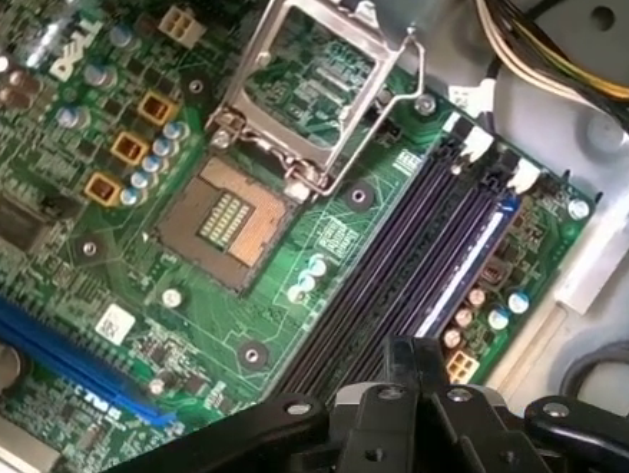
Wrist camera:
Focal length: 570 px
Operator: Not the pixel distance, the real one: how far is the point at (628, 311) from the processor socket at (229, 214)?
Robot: Around 168 mm.
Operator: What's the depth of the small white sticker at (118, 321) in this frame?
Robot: Around 229 mm.
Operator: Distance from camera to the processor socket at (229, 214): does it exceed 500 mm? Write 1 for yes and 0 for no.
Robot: 0
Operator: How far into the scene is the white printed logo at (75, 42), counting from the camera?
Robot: Around 220 mm.
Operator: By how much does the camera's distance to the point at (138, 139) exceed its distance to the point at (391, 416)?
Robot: Around 110 mm.
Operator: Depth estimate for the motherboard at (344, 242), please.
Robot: Around 219 mm.
